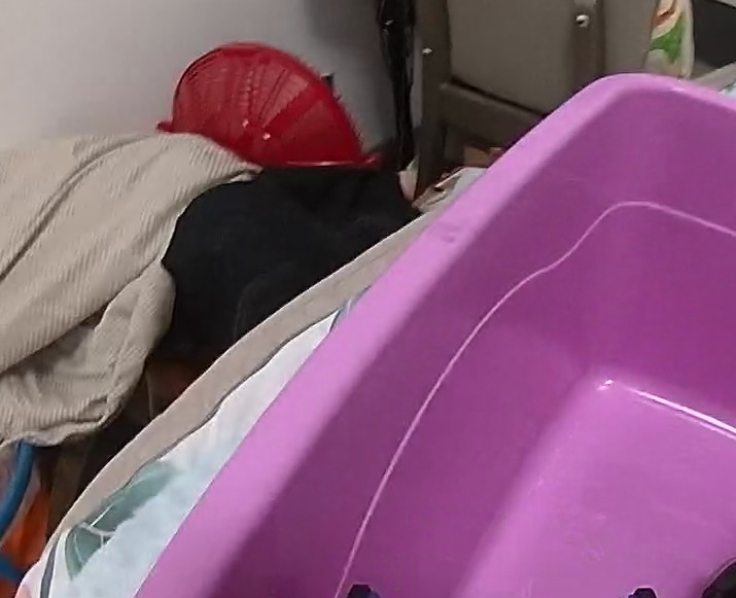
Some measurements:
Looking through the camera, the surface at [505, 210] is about 191mm away.
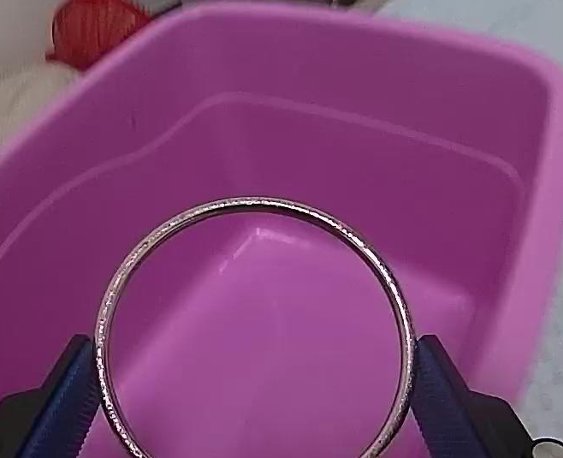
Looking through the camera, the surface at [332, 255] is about 396mm away.
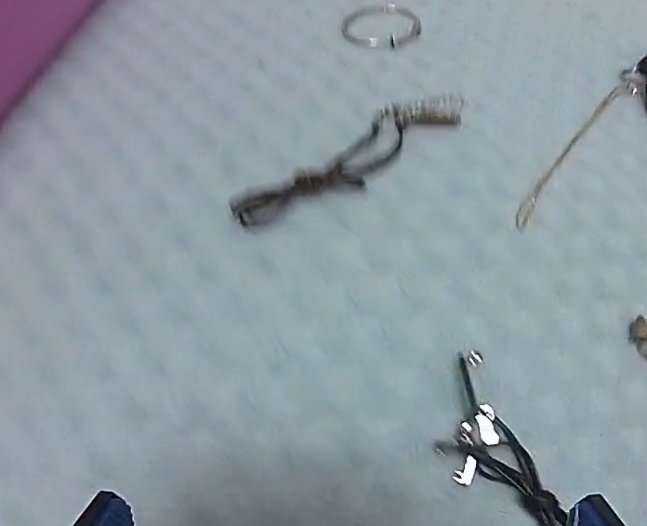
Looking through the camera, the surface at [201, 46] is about 307mm away.
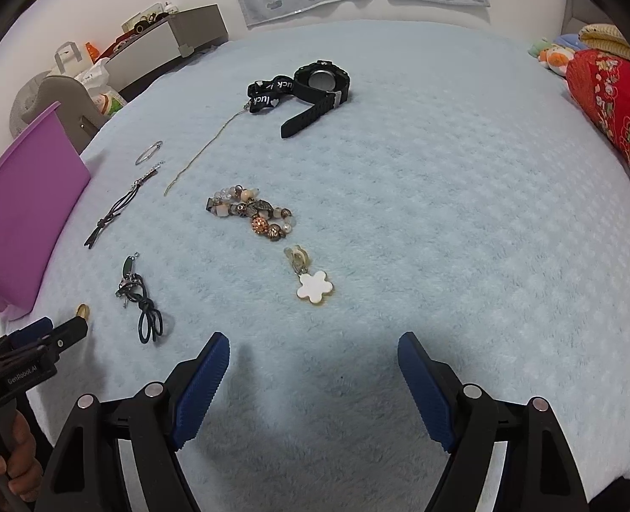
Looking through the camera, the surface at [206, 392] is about 82mm away.
